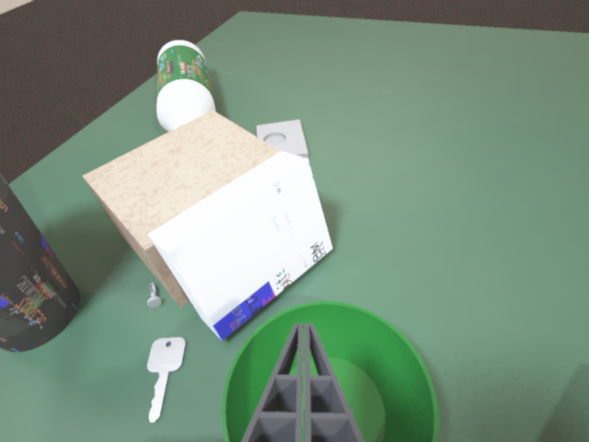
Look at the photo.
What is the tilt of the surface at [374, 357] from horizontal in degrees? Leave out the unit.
53
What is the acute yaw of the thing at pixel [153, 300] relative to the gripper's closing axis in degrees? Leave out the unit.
68
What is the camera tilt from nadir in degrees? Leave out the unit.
43
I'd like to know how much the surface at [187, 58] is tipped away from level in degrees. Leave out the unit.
24
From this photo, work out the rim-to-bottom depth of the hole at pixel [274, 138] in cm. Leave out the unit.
0.5
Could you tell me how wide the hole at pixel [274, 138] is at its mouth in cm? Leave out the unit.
2.5
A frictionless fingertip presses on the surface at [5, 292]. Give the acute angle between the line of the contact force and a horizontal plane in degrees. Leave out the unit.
6
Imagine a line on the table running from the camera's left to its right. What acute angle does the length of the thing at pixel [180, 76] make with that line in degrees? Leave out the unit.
76
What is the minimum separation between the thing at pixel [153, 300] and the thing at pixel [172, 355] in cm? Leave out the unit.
2.8
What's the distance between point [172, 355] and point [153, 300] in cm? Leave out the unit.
4.5
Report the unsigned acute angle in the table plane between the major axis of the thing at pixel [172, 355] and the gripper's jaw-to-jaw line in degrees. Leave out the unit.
87
